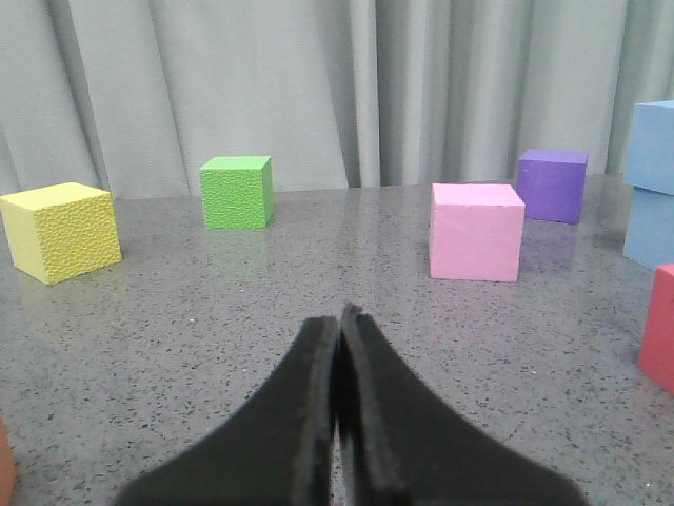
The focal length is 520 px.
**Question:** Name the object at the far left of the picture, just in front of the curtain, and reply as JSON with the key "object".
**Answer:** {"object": "yellow cube"}

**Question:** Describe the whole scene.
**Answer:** Several colored blocks, including yellow, green, pink, purple, blue and red ones, are spread across a speckled gray surface. A pale gray curtain hangs behind them, and the dark fingers of a gripper reach in from the bottom of the picture.

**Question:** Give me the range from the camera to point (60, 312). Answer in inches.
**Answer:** approximately 13.9 inches

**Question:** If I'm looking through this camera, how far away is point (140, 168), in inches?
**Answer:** approximately 24.2 inches

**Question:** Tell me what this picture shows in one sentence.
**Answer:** A dark gripper points toward a speckled gray surface with colorful blocks on it, in front of a light gray curtain.

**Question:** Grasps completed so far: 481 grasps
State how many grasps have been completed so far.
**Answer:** 481 grasps

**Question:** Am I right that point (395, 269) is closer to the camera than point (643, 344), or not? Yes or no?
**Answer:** no

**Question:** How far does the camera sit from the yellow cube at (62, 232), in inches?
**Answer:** approximately 15.5 inches

